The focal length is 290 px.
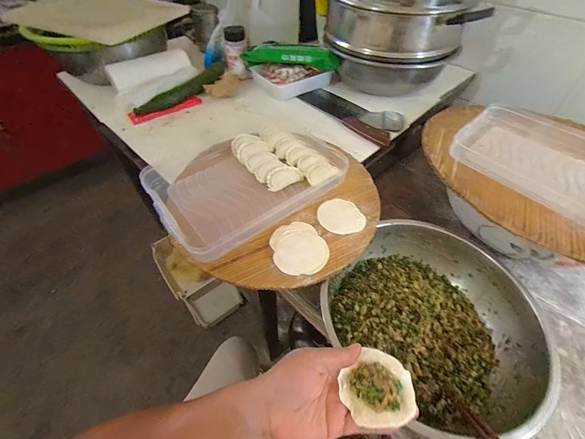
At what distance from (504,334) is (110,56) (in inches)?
38.91

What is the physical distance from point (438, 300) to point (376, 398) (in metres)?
0.254

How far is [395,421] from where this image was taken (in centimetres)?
26.3

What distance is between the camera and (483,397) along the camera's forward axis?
0.398 meters

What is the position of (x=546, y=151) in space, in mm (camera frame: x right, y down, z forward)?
(490, -131, 551)

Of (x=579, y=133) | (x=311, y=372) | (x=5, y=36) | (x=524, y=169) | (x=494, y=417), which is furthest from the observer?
(x=5, y=36)

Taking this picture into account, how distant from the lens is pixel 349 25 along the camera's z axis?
0.679 metres

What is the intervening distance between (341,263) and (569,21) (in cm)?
82.1

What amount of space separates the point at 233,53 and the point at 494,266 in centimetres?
76.2

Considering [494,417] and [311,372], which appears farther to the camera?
[494,417]

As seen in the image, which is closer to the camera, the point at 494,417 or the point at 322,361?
the point at 322,361

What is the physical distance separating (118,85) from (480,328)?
89.0 cm

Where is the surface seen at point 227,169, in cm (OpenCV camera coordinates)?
(-12.1, -9.2, 52.7)

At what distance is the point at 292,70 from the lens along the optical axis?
2.400 ft

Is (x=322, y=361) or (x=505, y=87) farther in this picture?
(x=505, y=87)

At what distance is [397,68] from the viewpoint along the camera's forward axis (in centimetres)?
70.7

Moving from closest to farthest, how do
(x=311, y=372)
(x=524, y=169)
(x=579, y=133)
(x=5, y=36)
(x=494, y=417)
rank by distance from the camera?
(x=311, y=372) < (x=494, y=417) < (x=524, y=169) < (x=579, y=133) < (x=5, y=36)

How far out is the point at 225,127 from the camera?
657 mm

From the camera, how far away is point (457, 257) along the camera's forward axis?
0.503 m

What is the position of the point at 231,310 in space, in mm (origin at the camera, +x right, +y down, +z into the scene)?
(-257, 384, 1203)

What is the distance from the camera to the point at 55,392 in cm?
109.4

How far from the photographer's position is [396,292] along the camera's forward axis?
18.47 inches

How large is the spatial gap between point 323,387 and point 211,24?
3.056 feet
